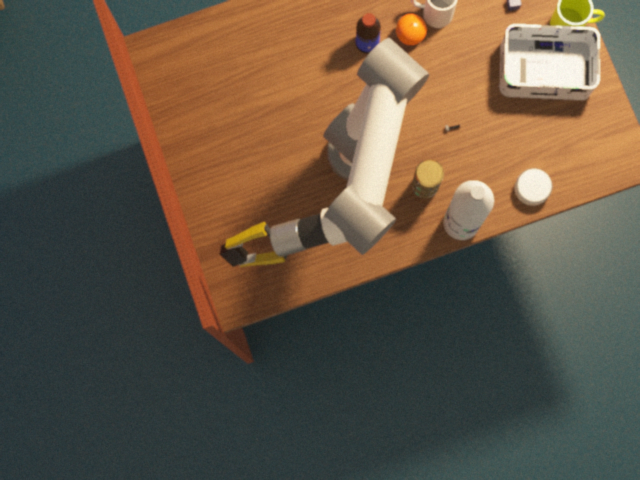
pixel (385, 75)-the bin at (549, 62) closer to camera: Pixel (385, 75).
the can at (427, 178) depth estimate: 8 feet.
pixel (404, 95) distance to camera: 7 feet.
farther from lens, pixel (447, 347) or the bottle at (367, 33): Pixel (447, 347).
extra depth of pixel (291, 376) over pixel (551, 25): 2 feet.
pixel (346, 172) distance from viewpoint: 8 feet.
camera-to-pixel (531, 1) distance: 9 feet.
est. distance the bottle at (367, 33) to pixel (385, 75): 1 foot.
